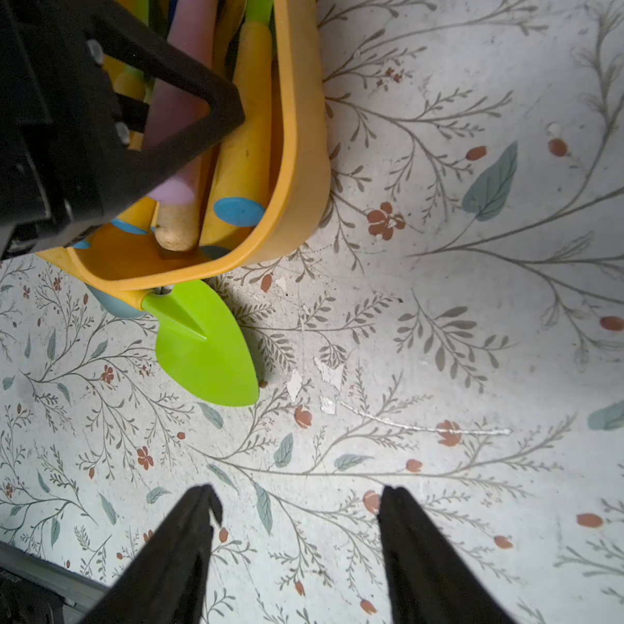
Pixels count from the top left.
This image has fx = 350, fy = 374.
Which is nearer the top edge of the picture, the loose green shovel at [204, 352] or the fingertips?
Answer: the loose green shovel at [204, 352]
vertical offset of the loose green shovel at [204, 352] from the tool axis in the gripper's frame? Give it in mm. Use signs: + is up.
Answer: -49
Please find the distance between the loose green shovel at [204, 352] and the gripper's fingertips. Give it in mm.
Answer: 166
